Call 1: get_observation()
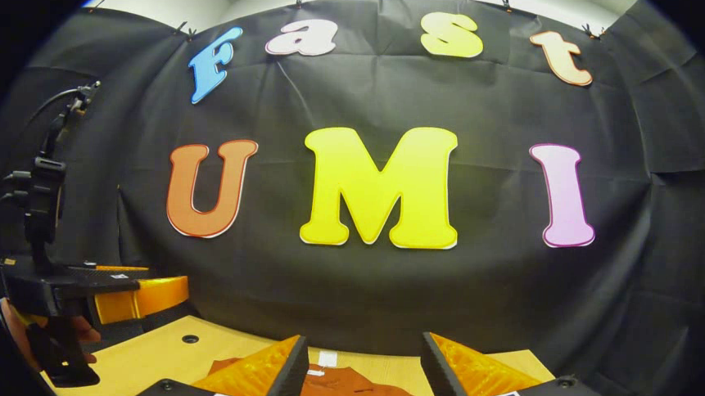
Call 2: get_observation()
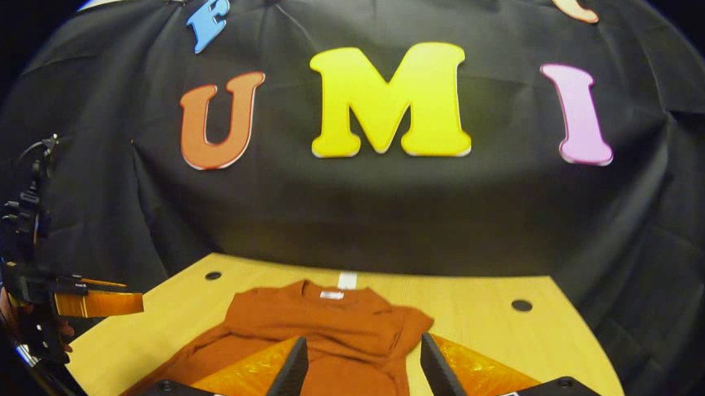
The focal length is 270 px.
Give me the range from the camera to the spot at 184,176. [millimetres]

677 mm

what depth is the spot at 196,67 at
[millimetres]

614 mm

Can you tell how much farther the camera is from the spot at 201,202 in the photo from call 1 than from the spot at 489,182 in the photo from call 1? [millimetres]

98 mm

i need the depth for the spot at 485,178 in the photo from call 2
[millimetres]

526 mm

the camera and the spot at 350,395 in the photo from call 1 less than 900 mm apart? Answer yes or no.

Yes

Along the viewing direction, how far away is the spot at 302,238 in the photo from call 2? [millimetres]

688 mm

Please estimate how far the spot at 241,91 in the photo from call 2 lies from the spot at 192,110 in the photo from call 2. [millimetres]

175 mm

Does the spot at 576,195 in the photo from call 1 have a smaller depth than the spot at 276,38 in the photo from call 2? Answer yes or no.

Yes

